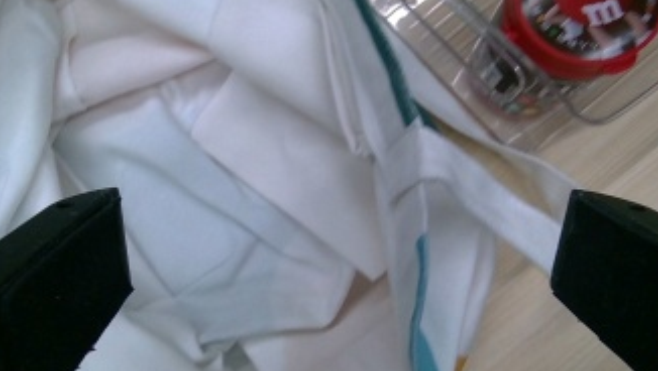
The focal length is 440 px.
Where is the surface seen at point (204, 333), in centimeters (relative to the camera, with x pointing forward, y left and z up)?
(21.5, 6.3, -7.5)

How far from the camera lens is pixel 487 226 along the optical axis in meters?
0.17

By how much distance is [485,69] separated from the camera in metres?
0.25

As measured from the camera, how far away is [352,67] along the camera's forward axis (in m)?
0.21

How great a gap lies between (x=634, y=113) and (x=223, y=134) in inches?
9.89

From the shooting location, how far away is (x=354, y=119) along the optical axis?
0.699 ft

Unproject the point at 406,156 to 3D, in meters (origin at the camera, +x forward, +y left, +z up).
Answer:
(0.177, -0.031, 0.011)

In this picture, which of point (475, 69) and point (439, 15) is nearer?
point (475, 69)

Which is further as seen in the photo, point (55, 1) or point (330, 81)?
point (55, 1)

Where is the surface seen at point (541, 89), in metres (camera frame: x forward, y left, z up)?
(0.225, -0.106, 0.048)

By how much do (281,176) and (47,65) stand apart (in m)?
0.15

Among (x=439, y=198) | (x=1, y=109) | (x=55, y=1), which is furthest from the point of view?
(x=55, y=1)

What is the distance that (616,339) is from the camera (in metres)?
0.08

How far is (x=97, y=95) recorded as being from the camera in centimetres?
26.1

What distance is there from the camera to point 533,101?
24.4cm

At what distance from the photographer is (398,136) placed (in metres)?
0.19

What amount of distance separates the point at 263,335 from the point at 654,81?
10.92 inches

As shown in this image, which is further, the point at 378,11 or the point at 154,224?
the point at 378,11

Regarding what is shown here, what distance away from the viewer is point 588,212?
84 mm

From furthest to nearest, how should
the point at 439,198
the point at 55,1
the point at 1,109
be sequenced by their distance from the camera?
the point at 55,1
the point at 1,109
the point at 439,198

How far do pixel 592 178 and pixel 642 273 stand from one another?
222 millimetres

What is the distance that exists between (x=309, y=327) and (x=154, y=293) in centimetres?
10.0

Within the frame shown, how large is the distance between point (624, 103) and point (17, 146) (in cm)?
35.0
